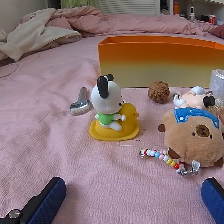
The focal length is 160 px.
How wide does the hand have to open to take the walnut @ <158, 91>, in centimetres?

Probably around 2.7 centimetres.

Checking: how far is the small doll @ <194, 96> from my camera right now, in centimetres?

Estimated at 15.4 centimetres.

